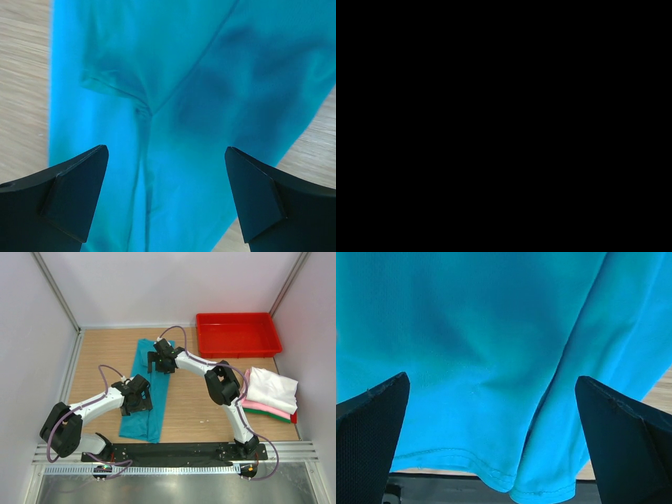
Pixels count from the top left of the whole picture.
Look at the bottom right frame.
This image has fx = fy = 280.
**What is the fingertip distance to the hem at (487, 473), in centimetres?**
10.7

